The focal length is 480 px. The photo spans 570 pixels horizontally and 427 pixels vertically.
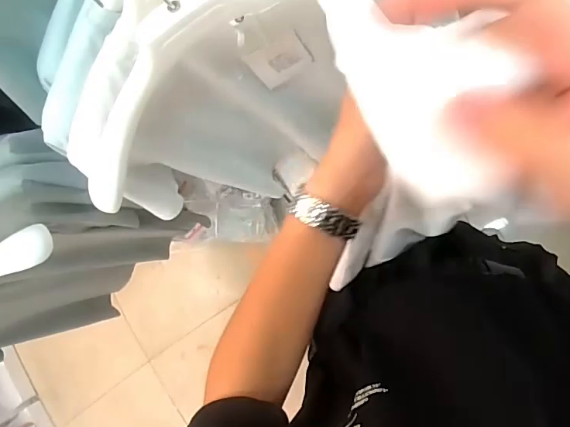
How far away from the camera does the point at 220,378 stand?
38.8 centimetres

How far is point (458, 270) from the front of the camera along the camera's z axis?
39.1 centimetres

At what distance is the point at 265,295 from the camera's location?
386 mm

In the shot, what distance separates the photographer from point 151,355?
5.276 feet

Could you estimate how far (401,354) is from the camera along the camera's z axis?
0.997ft

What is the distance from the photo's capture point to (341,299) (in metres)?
0.51

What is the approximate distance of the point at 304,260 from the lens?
0.38 m

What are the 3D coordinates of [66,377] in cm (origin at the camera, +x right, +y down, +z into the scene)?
(-90.6, 56.0, 168.0)

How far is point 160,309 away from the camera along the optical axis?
163.6cm

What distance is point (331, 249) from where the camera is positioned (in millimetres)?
390
